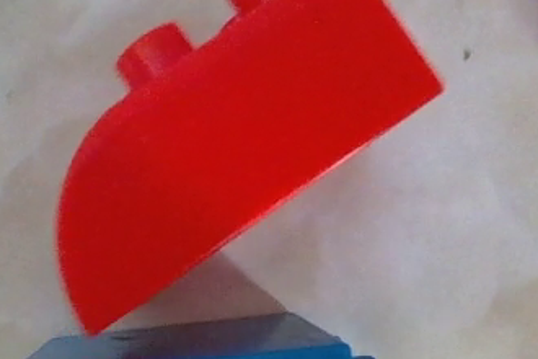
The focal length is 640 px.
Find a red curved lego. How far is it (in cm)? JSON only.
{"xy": [224, 126], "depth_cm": 6.8}
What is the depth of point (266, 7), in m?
0.070
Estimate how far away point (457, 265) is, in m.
0.101
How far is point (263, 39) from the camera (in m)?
0.069
